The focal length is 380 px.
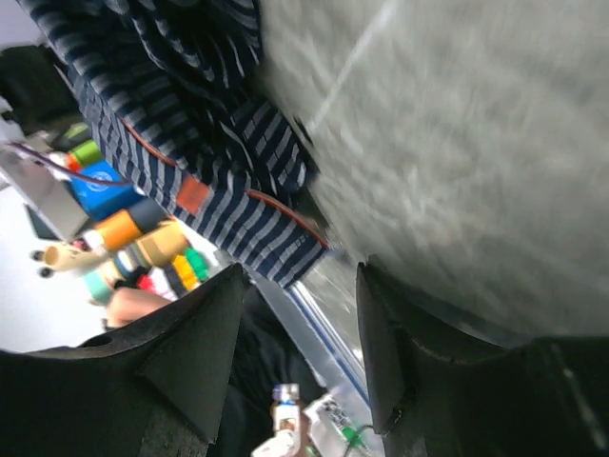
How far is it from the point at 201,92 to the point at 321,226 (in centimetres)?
7.4

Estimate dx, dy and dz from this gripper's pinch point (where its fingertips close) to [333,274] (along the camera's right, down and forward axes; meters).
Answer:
(0.017, 0.007, 0.048)

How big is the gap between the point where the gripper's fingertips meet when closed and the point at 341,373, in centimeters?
26.8

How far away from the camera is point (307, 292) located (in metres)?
0.301

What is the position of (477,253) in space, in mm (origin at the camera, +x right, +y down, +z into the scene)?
(36, 6, 81)

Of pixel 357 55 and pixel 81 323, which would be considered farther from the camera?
pixel 81 323

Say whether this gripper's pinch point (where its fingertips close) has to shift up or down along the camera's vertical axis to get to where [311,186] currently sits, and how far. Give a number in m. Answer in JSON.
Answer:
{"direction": "up", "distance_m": 0.035}

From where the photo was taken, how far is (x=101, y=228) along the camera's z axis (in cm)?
248.6

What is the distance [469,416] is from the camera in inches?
1.93

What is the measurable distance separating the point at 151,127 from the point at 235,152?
29 mm

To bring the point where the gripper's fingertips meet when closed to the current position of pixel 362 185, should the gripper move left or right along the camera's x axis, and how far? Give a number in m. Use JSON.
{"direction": "right", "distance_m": 0.020}

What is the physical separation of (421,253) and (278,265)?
0.077 metres

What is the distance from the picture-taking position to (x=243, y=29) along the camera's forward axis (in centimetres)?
11.2

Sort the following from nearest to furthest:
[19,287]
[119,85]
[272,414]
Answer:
1. [119,85]
2. [272,414]
3. [19,287]

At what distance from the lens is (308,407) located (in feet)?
3.418

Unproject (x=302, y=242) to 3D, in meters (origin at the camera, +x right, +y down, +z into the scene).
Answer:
(-0.004, 0.007, 0.159)

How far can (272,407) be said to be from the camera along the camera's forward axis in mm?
1009

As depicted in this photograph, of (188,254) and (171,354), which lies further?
(188,254)

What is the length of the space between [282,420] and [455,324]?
1.002 meters

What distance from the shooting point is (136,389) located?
0.061 metres

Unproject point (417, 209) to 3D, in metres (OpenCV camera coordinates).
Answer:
(0.026, -0.004, 0.092)

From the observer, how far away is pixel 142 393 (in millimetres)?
63

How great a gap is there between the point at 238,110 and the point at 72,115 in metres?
0.393

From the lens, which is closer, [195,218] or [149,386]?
[149,386]

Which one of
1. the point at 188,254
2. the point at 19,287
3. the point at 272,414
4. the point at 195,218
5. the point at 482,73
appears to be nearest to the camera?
the point at 482,73

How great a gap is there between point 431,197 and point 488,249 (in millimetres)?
16

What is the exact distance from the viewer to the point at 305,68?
10.1cm
